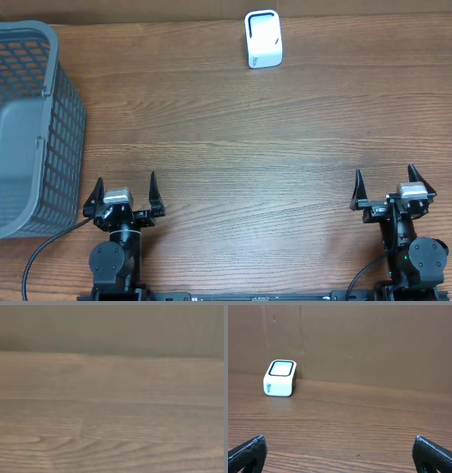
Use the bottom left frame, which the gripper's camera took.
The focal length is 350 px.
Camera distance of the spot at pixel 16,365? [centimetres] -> 57.2 centimetres from the camera.
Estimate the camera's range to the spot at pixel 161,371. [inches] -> Its depth is about 22.5 inches.
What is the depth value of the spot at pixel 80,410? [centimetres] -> 45.7 centimetres, roughly.
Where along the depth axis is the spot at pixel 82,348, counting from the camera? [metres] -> 0.629 metres from the camera.
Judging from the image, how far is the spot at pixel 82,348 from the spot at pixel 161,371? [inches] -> Around 6.0 inches.
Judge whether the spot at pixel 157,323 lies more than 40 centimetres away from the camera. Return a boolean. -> True
